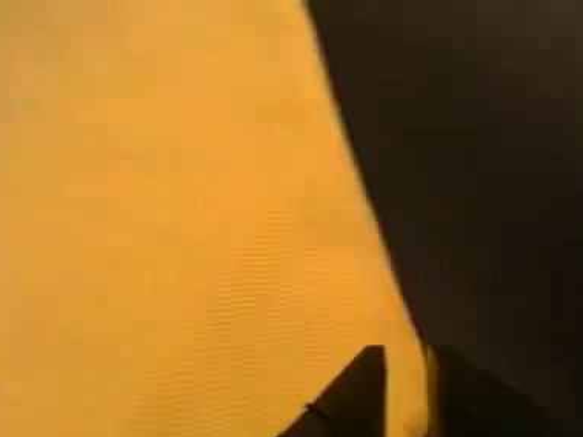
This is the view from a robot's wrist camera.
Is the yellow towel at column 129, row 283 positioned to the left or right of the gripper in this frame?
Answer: left
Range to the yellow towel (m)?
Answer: 0.174
